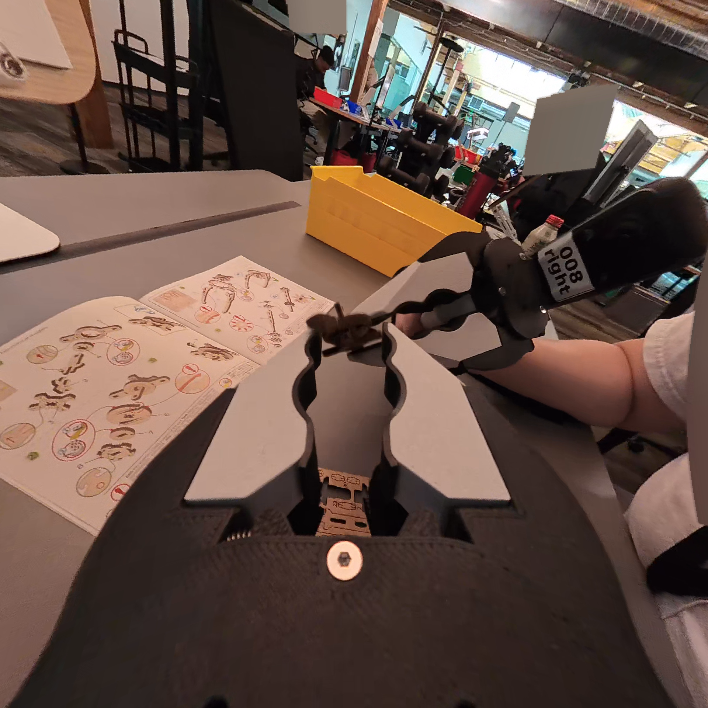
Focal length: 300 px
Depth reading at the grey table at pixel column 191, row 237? 38.9 cm.
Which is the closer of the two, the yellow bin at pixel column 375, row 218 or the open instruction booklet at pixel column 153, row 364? The open instruction booklet.
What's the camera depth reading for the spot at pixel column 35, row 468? 15.7 cm.
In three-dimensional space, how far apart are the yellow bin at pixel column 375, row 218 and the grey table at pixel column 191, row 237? 26.0 cm.
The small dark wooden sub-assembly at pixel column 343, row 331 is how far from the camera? 14.0 cm.
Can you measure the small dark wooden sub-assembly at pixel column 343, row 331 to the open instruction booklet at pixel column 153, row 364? 15.6 cm.
